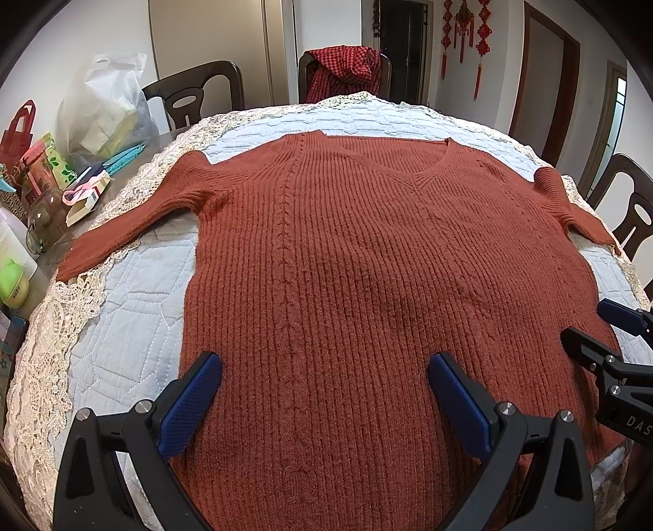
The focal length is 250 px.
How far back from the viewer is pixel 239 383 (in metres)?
0.099

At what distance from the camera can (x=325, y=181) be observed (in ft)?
0.673

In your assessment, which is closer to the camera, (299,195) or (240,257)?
(240,257)

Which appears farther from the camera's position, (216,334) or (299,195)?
(299,195)

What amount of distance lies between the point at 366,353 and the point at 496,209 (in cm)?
18.8

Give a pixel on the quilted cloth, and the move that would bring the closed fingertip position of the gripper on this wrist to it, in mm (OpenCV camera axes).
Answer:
[135, 302], offset (-128, -20, 6)

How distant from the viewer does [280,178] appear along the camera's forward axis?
21.0cm

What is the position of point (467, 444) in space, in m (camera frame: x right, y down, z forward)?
(0.049, 0.056, 0.062)

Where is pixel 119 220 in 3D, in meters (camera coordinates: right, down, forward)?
(-0.219, -0.065, 0.200)

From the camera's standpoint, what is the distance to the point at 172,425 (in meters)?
0.060

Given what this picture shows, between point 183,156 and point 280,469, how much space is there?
0.265 metres

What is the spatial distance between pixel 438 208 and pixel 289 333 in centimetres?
15.3

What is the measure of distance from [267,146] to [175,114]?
642mm

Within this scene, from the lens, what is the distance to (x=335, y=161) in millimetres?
234

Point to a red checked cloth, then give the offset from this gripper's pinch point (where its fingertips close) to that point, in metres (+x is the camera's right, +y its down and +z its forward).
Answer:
(347,70), offset (0.093, -0.827, 0.565)

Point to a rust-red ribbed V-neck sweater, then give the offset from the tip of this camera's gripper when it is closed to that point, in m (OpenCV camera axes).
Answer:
[367, 262], offset (0.026, -0.045, 0.010)

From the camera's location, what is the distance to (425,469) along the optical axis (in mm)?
73

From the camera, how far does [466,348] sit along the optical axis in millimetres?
104

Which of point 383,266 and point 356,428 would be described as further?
point 383,266

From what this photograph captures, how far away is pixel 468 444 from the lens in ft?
0.200
